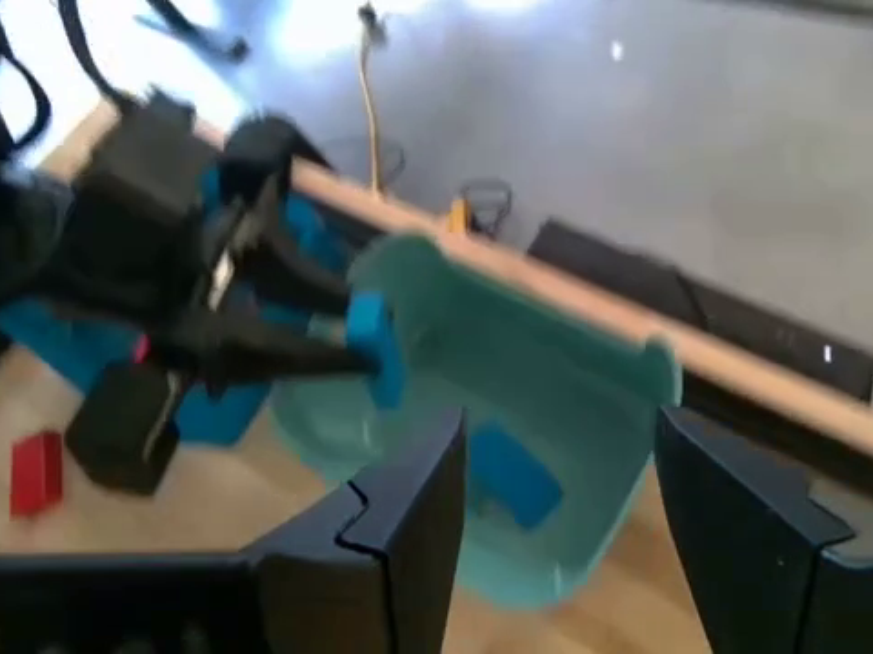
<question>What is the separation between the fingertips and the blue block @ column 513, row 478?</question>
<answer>approximately 24.4 cm</answer>
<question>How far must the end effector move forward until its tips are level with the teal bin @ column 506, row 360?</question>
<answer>approximately 26.3 cm</answer>
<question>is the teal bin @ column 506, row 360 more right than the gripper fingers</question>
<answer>no</answer>
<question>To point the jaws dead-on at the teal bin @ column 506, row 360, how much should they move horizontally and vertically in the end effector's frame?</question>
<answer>left by 1.3 cm / down by 10.1 cm</answer>
